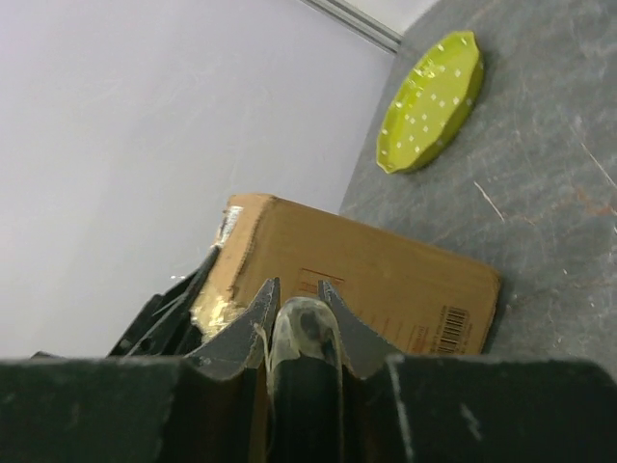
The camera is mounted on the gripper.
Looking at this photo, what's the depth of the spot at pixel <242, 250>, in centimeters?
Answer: Roughly 23.0cm.
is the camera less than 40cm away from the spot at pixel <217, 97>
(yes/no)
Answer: No.
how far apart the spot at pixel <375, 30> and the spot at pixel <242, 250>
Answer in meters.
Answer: Approximately 0.726m.
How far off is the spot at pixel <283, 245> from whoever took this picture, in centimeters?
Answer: 22.7cm from the camera.
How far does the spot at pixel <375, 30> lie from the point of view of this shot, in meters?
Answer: Approximately 0.783m.
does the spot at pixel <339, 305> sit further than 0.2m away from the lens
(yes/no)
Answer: No.
